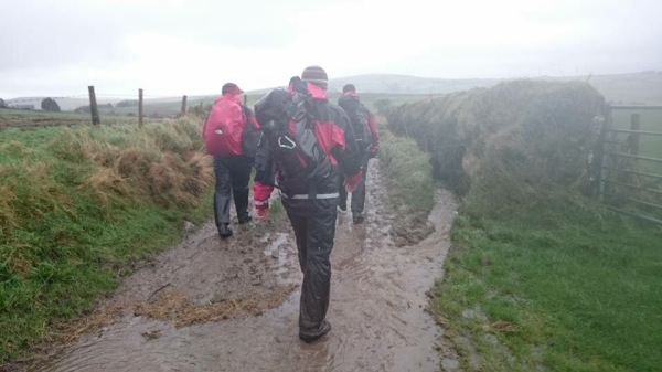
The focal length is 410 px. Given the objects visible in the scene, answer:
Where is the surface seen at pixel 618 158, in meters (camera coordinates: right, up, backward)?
(5.09, 0.49, -7.23)

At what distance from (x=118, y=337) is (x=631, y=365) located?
452 centimetres

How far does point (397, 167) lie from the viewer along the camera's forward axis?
1250 cm

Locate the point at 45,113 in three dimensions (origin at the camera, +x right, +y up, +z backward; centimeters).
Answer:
(-1582, 404, -2262)

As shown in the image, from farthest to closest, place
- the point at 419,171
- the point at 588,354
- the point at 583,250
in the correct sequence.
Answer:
the point at 419,171 → the point at 583,250 → the point at 588,354

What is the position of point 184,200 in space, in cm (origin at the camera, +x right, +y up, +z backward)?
(-279, -27, -777)

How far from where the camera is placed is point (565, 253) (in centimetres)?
545

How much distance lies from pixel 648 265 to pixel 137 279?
6.21 m

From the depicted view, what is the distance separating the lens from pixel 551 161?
7324 mm

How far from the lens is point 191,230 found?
23.1ft

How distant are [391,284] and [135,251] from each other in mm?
3565

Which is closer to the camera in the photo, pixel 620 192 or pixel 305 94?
pixel 305 94

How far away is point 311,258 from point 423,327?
139 cm

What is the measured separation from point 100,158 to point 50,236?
2768mm

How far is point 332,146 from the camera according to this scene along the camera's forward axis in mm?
3799

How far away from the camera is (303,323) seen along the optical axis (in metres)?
3.83

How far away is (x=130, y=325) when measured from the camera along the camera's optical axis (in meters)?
4.14

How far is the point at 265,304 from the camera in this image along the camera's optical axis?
15.0ft

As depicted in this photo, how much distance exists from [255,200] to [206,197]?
4.94 meters

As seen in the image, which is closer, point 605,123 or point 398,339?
point 398,339

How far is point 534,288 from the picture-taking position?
462 cm

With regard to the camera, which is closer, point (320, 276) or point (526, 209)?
point (320, 276)

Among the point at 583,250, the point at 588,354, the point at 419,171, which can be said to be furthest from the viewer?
the point at 419,171
